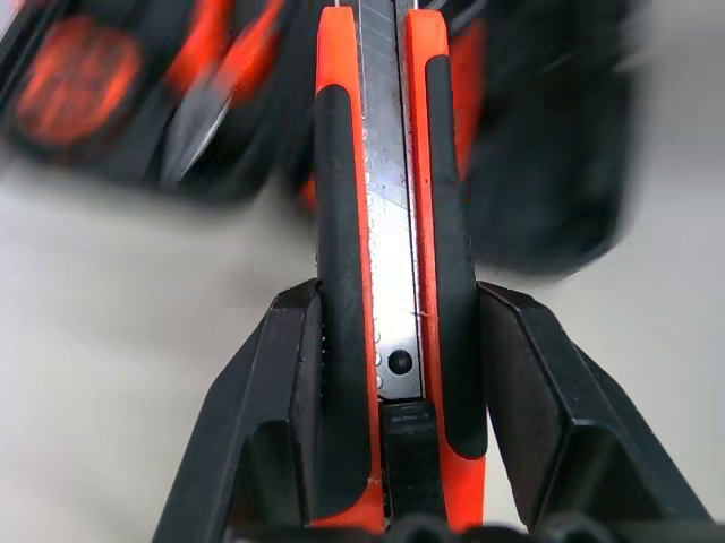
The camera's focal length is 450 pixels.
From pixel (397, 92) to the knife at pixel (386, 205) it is 29 millimetres.
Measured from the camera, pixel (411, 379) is 93 millimetres away.
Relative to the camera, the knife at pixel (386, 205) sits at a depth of 102 millimetres.
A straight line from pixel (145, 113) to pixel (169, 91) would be 15 millimetres long.
